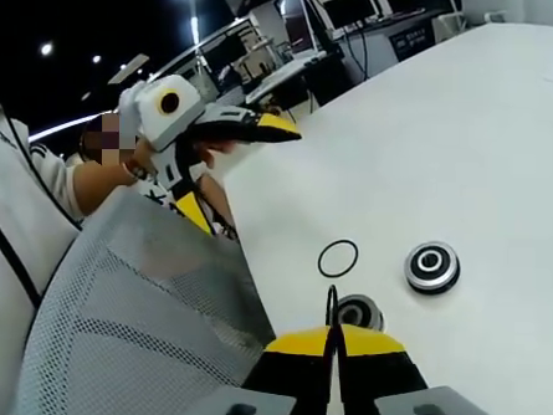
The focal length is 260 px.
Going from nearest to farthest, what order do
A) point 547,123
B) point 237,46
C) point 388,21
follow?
point 547,123
point 388,21
point 237,46

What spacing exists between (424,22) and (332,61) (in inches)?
66.34

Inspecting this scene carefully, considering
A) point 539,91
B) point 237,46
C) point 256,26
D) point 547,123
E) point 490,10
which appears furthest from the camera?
point 256,26

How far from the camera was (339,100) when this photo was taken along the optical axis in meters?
0.60

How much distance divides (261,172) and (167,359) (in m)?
0.39

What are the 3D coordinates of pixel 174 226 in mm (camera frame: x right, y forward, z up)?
(-135, 330, -25)

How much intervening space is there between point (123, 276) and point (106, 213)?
0.267 feet

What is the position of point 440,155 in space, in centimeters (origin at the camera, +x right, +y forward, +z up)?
(19.1, 26.4, 6.2)

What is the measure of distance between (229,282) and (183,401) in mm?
181

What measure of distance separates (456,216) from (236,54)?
377.5 centimetres

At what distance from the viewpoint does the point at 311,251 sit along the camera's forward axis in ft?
0.91

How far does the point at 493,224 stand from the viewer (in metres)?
0.17

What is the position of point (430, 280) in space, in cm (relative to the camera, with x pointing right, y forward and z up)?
(10.6, 15.8, -5.3)

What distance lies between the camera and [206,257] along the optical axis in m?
0.33

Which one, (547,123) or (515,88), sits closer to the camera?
(547,123)

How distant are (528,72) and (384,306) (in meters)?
0.50

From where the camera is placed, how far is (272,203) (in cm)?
40.1

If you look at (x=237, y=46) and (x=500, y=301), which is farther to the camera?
(x=237, y=46)

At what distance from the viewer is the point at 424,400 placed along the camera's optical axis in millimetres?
44

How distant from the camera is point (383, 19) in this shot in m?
1.95

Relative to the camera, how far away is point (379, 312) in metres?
0.17

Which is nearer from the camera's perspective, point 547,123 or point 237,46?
point 547,123

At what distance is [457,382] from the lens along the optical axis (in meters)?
0.11
